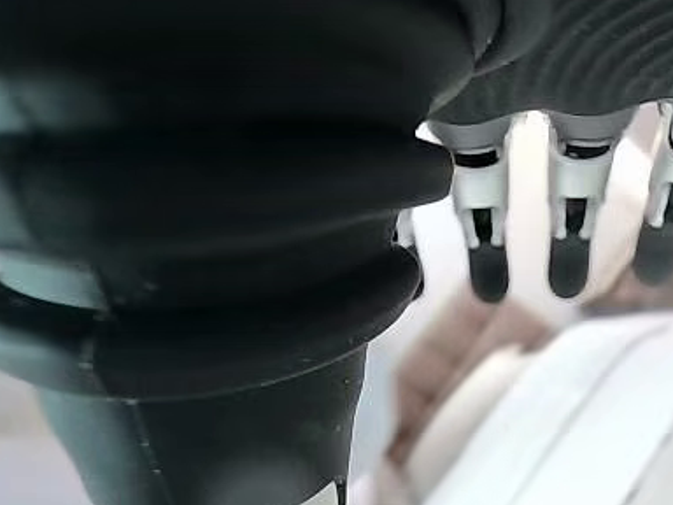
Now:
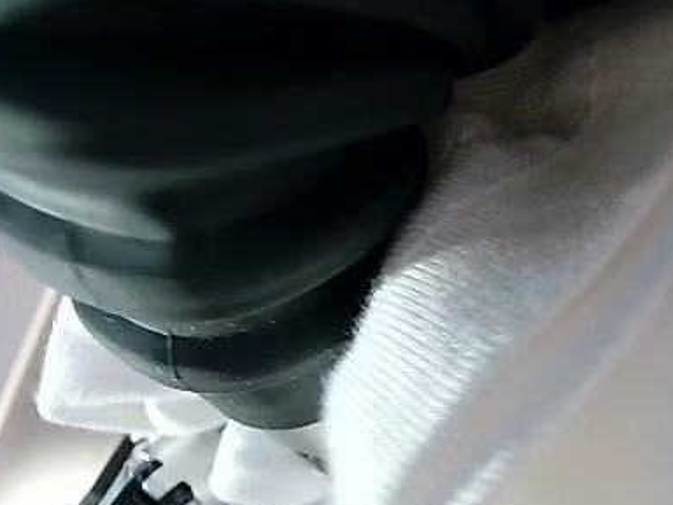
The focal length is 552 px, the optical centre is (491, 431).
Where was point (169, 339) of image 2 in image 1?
on the gripper
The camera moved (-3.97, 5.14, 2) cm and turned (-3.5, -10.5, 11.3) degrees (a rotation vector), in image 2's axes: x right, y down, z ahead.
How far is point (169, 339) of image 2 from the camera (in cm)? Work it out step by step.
Match in image 1: it moves with the camera, so can't triangulate
Depth by eye ≈ 7.0 cm
